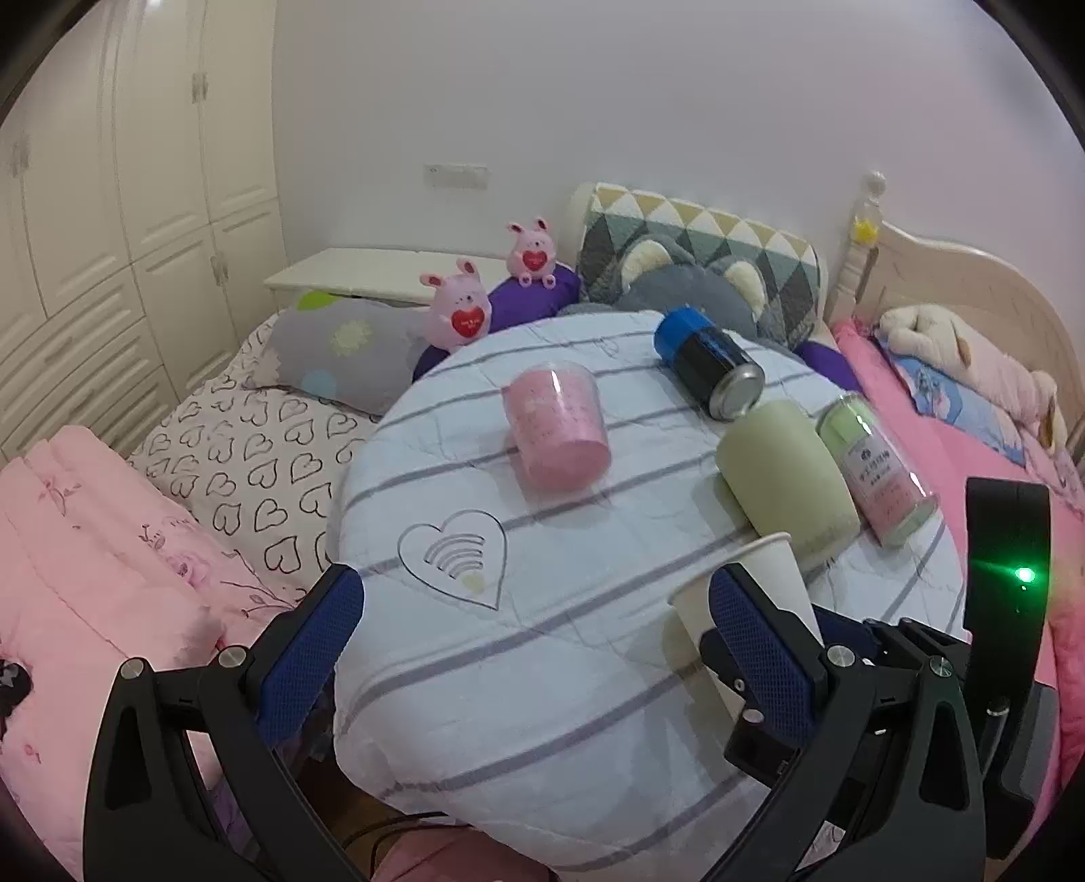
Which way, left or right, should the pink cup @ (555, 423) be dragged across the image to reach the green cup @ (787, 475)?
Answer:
right
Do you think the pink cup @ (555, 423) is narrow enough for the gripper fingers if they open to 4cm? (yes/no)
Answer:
no
